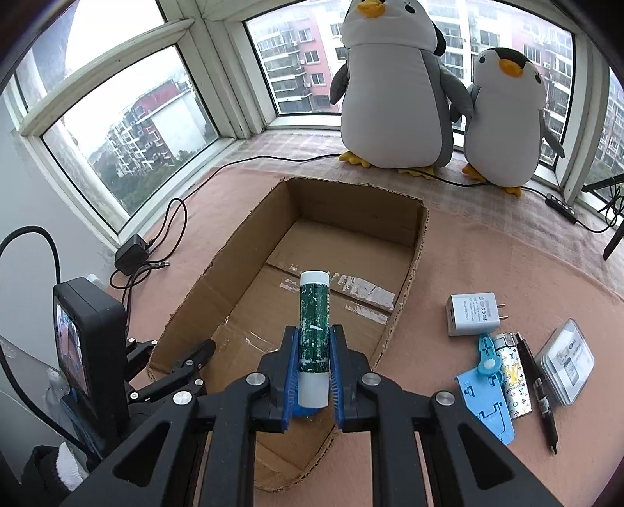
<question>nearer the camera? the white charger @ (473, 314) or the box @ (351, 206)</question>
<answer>The closer one is the white charger.</answer>
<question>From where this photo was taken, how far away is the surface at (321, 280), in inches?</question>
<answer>Close to 5 inches.</answer>
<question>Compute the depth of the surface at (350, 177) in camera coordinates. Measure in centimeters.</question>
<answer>Roughly 35 centimeters from the viewpoint.</answer>
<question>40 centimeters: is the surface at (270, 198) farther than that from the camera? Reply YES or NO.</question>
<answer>NO.</answer>
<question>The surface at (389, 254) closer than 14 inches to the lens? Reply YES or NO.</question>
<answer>YES.</answer>
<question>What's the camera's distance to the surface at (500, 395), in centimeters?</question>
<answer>About 13 centimeters from the camera.</answer>
